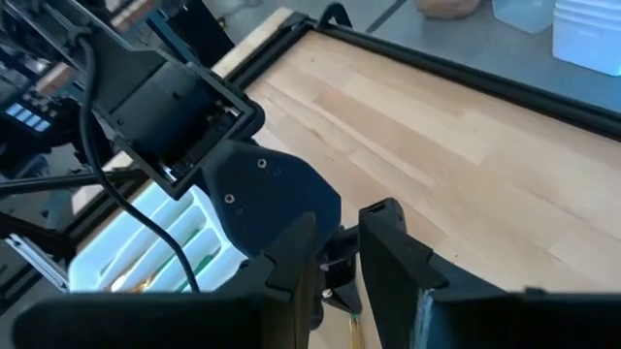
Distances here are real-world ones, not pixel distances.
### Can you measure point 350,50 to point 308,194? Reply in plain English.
The straight-line distance between point 350,50 and point 308,194 is 529 mm.

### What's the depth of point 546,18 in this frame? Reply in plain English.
Relative to the camera, point 546,18 sits at a depth of 1498 mm.

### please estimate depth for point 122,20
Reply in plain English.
Point 122,20 is at a depth of 1688 mm.

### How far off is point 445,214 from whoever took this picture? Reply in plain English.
In camera coordinates, point 445,214 has a depth of 376 mm.

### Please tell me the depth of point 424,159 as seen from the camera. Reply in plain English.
Seen from the camera, point 424,159 lies at a depth of 428 mm.

